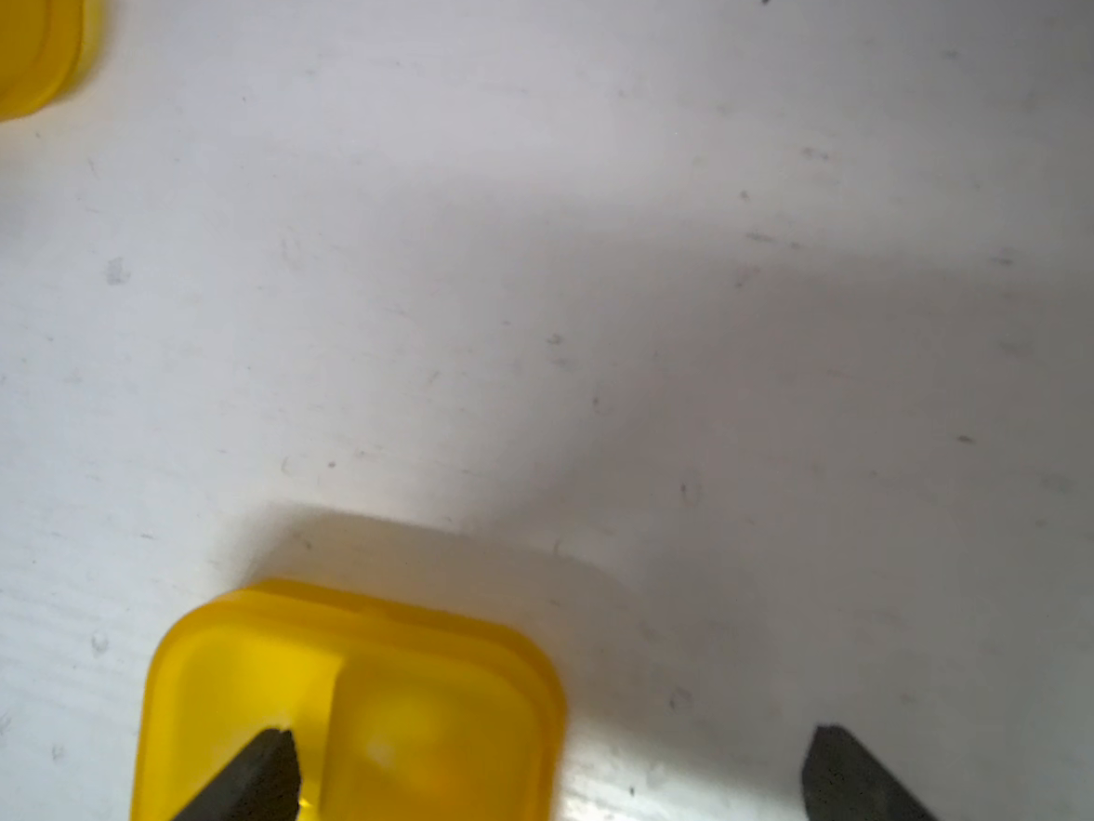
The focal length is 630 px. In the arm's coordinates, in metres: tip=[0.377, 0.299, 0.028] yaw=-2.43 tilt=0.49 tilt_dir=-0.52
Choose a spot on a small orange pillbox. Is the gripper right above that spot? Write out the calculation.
Small orange pillbox: pixel (421, 780)
Spot straight below the gripper: (575, 706)
Gap right in the picture ≈ -0.022 m
Gap up in the picture ≈ -0.006 m
Picture right, in the arm's axes = (cos(yaw), sin(yaw)) = (cos(-2.43), sin(-2.43)) = (-0.757, -0.653)
Picture up, in the arm's axes = (-sin(yaw), cos(yaw)) = (0.653, -0.757)
Move = gap right × picture right + gap up × picture up = -0.022 × (-0.757, -0.653) + (-0.006) × (0.653, -0.757) = (0.013, 0.019) m
Target = tip + move = (0.377, 0.299) + (0.013, 0.019) = (0.390, 0.318) m
Length of the move = √(0.013² + 0.019²) = 0.023 m
Lined up (within 0.02 m)? 0.023 ≥ 0.02, so no
